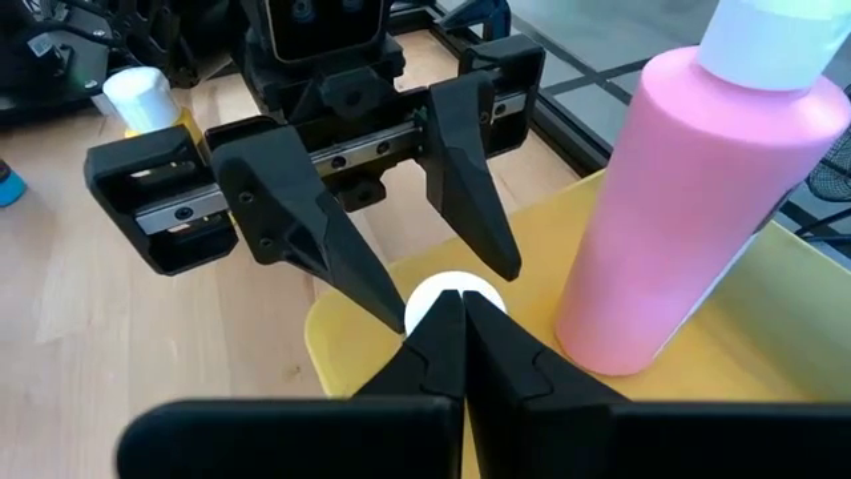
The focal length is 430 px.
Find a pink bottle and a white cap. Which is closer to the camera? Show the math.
Pink bottle: pixel (739, 117), depth ≈ 10.3 cm
White cap: pixel (137, 91), depth ≈ 20.2 cm
Depths: 10.3 < 20.2
Closer: pink bottle
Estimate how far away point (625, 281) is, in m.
0.154
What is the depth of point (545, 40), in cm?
224.4
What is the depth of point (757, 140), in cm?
10.2
